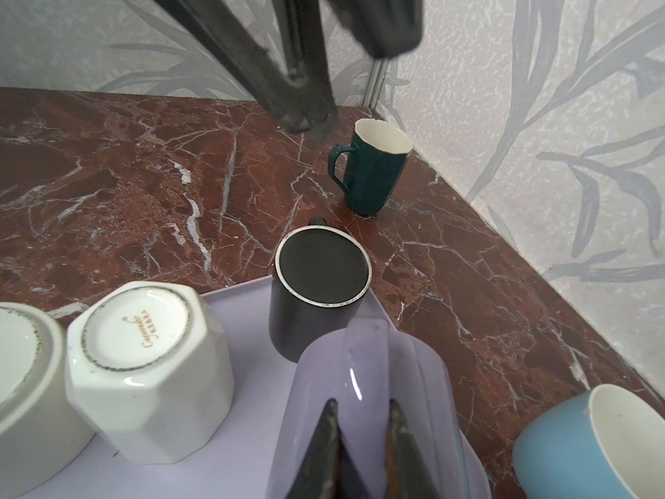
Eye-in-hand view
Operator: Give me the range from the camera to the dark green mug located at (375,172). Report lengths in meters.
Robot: I'd say 0.376 m.
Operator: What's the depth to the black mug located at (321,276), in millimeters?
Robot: Its depth is about 221 mm.
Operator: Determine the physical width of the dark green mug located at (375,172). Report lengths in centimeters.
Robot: 9.6 cm, roughly.
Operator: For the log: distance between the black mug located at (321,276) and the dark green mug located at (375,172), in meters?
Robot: Around 0.201 m, point to point.
